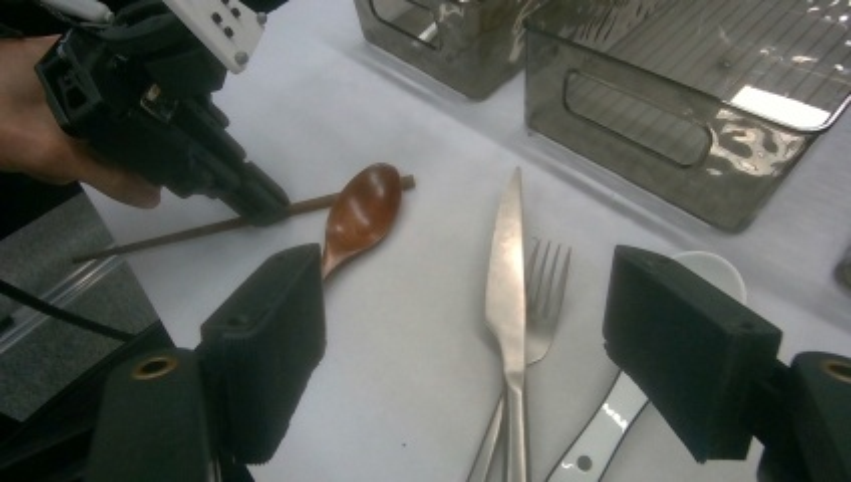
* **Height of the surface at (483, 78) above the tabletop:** 18 millimetres
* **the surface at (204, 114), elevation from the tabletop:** 73 millimetres
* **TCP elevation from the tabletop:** 126 millimetres
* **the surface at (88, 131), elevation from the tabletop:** 112 millimetres
